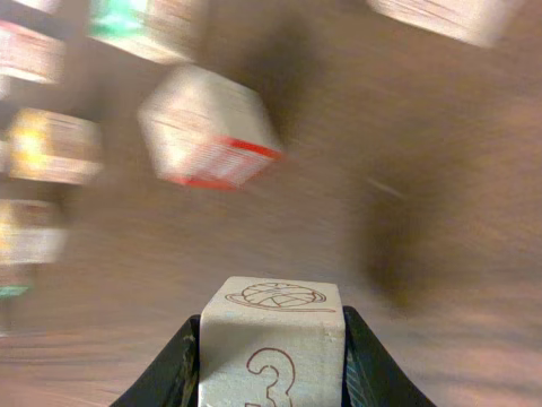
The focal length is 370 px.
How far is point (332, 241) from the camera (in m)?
0.13
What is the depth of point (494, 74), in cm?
10.1
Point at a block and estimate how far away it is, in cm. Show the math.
Pixel: (271, 320)
Opposite edges: (200, 341), (343, 341)
Apparent size = 343 − 200 = 143 px
Actual size ≈ 3.1 cm
Depth = focal length × actual size / apparent size = 370 × 3.1 / 143 = 8.0 cm
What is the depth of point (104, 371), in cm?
20.6
